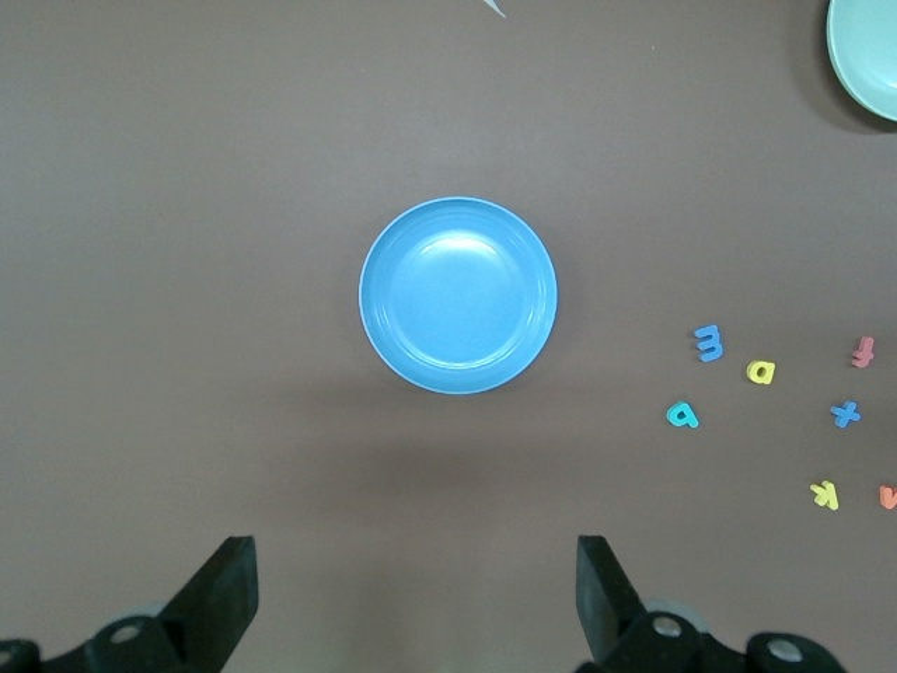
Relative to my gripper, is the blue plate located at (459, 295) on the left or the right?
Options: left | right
right

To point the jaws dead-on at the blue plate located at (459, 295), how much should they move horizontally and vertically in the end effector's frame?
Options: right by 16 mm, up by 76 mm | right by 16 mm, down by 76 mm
right by 16 mm, up by 76 mm

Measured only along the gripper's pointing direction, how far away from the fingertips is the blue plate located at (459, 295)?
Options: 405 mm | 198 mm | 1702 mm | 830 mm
405 mm

